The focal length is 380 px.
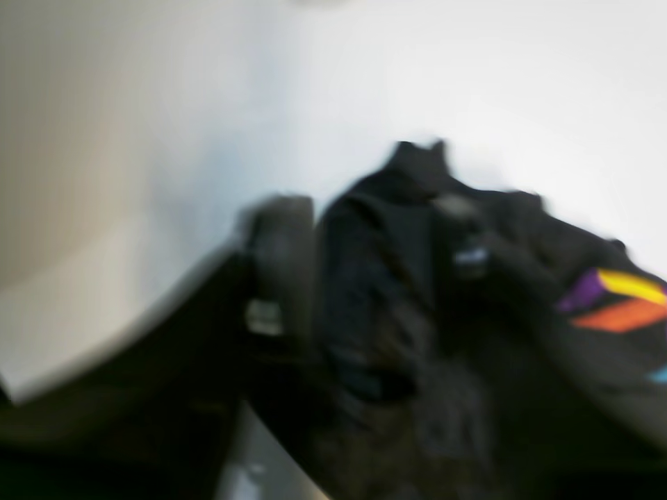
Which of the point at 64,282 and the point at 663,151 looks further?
the point at 64,282

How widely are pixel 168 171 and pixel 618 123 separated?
32.7cm

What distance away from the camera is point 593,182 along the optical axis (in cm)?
23.2

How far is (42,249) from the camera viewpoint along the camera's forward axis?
32.1 cm

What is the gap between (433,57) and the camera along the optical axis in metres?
0.279

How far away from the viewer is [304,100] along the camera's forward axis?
0.974ft

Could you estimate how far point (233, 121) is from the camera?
0.307m

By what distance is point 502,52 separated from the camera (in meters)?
0.266

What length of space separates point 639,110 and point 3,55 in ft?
1.756

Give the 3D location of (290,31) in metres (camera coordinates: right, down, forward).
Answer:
(-0.035, -0.178, 0.315)

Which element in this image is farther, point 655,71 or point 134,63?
point 134,63

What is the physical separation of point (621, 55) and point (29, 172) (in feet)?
1.541

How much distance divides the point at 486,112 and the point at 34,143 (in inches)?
14.70

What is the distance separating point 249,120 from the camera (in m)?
0.304

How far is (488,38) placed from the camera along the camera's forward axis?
0.271 m

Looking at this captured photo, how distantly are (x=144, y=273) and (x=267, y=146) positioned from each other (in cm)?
13.2

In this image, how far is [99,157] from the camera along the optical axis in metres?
0.329

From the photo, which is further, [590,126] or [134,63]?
[134,63]

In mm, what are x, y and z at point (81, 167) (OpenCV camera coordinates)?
(-205, -67, 330)

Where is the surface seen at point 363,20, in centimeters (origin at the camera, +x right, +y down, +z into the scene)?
(2.4, -18.1, 29.8)

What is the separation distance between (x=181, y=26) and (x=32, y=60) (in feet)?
0.483
